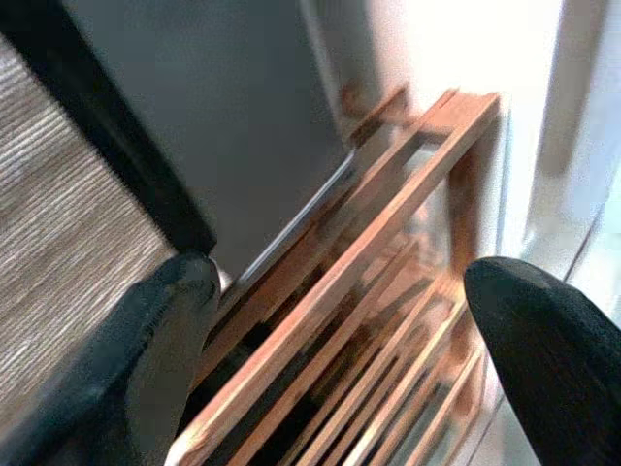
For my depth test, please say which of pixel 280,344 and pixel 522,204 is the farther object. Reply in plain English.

Pixel 522,204 lies farther out.

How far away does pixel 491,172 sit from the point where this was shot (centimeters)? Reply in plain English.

It's 33.3 cm away.

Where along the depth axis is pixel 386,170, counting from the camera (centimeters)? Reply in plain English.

Approximately 27.7 cm.

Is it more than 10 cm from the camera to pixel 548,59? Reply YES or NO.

YES

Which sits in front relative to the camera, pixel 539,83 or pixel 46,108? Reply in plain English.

Pixel 46,108 is nearer.

